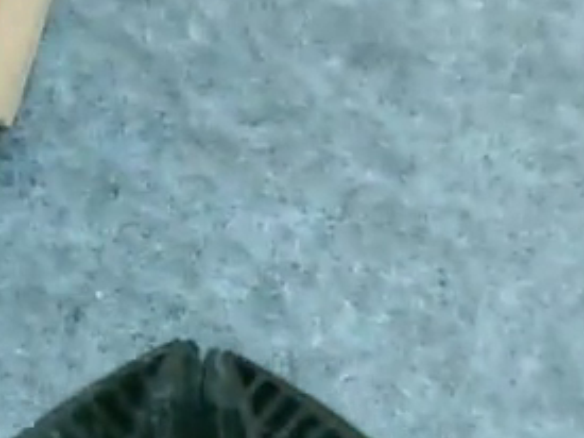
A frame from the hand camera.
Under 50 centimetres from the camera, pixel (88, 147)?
yes
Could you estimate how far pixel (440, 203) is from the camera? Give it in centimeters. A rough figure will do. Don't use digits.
twenty-one centimetres
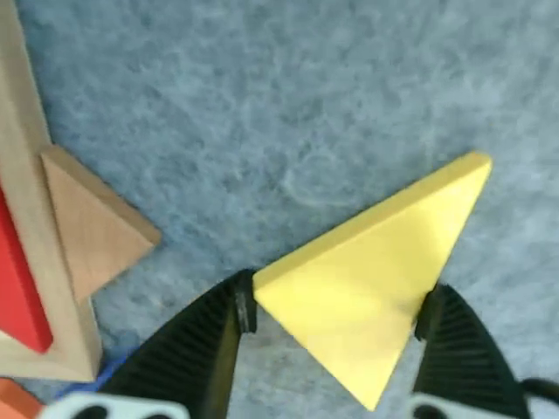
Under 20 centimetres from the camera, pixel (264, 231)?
yes
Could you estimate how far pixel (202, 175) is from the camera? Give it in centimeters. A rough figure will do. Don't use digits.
ten centimetres
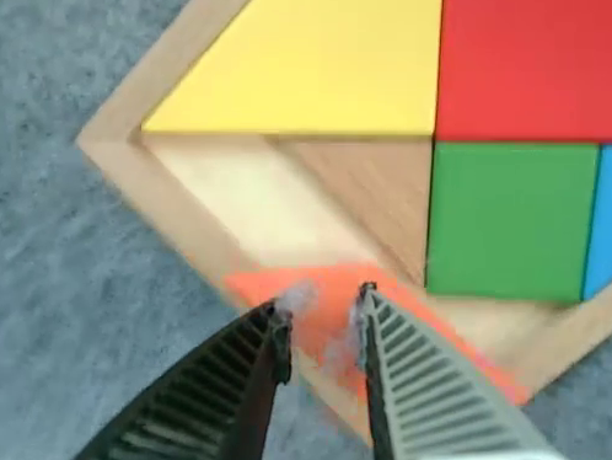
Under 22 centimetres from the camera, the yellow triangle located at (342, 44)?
yes
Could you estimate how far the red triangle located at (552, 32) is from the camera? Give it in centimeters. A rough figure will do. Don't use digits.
eleven centimetres
